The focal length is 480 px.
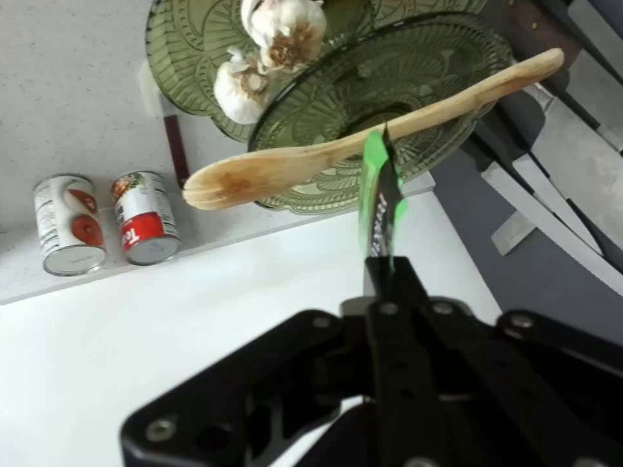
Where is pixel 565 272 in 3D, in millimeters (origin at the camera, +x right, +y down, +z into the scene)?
(313, 49, 598)

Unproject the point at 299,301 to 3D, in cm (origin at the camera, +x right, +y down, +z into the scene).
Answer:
(-1.8, 10.0, 69.6)

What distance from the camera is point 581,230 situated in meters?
0.55

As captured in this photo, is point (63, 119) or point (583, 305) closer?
point (63, 119)

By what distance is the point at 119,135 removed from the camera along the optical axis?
0.58m

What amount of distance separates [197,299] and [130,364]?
121mm

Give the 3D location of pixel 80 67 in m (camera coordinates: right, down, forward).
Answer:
(-0.235, -0.170, 0.479)

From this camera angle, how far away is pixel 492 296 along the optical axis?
0.76 meters

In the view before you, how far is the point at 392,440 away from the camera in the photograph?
7.4 cm

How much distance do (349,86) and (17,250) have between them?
55.2 centimetres

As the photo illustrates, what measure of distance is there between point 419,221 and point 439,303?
2.293 ft

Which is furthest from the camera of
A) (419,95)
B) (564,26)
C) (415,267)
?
(415,267)

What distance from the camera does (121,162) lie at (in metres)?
0.61

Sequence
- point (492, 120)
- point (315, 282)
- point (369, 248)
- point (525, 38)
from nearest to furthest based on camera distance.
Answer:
1. point (369, 248)
2. point (525, 38)
3. point (492, 120)
4. point (315, 282)

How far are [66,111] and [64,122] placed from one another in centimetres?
1.6

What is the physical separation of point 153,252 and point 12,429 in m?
0.27

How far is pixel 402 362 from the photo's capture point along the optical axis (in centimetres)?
9.7

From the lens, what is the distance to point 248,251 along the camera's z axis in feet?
2.37

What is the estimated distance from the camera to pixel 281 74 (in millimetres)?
387

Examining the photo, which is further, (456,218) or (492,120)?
(456,218)

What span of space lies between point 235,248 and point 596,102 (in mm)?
490

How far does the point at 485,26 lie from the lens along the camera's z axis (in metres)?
0.31

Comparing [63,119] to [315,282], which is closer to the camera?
[63,119]
